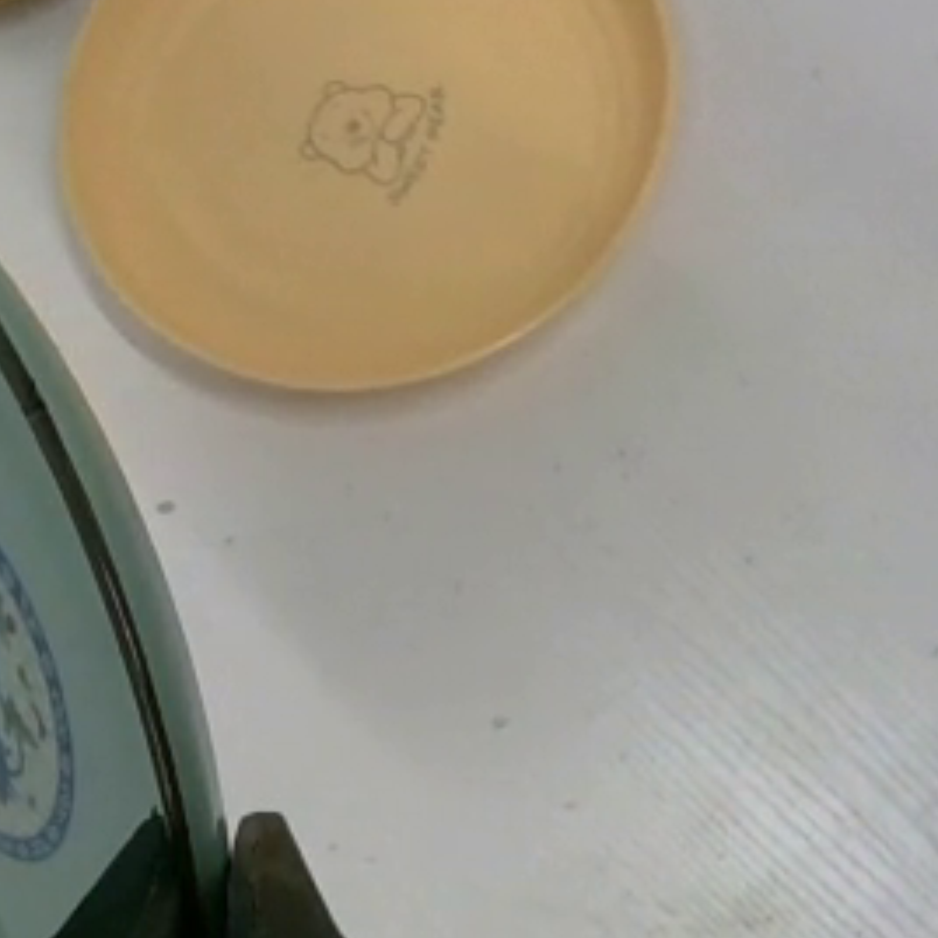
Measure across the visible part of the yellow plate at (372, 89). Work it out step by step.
Physical size ≈ 19.5 cm
Edge pixels: (68, 110), (670, 110)
Size in pixels = 670 - 68 = 602 px
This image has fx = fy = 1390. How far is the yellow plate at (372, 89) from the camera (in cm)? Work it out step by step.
Distance from the camera = focal length × physical size / size in pixels = 1390 × 19.5 / 602 = 45.0 cm
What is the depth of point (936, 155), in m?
0.428
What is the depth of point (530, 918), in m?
0.411
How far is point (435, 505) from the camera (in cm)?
43.8
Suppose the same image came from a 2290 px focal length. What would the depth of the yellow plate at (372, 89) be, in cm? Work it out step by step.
Distance from the camera = focal length × physical size / size in pixels = 2290 × 19.5 / 602 = 74.2 cm
